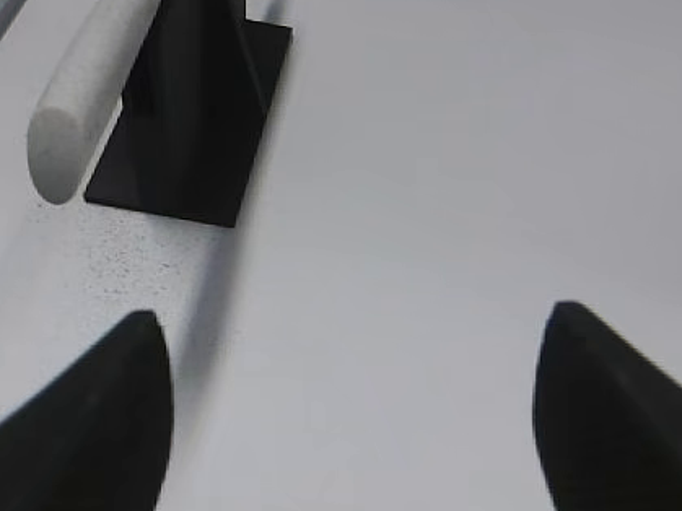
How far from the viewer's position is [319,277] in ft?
1.32

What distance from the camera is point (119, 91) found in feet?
0.93

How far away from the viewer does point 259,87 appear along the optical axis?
0.44 metres

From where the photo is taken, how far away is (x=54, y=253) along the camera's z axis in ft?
1.30

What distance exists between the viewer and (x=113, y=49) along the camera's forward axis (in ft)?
0.90

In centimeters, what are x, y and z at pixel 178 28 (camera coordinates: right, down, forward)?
(-7.0, -9.8, 34.1)

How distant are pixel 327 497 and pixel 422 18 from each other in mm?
318

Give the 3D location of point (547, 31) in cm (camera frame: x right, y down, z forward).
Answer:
(13.8, -15.0, 52.3)

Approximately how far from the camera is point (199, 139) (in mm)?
428

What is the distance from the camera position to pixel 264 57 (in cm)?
48.0

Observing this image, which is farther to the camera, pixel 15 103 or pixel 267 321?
pixel 15 103

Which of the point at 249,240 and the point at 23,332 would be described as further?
the point at 249,240

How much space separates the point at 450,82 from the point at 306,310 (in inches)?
7.31

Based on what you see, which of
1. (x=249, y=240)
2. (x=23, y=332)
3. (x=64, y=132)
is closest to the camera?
(x=64, y=132)

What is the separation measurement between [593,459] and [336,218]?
328 mm

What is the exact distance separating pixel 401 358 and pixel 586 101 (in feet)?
0.72

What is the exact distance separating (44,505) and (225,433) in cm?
28.2

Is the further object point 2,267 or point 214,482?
point 2,267

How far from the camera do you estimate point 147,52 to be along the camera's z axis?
32.1 centimetres

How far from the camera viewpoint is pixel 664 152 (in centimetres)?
47.2

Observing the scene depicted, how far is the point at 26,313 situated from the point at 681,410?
34.2cm

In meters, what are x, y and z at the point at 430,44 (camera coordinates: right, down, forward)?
(0.058, -0.136, 0.506)

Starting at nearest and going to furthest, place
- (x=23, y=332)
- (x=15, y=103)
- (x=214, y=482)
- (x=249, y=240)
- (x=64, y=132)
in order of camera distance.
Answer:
(x=64, y=132)
(x=214, y=482)
(x=23, y=332)
(x=249, y=240)
(x=15, y=103)
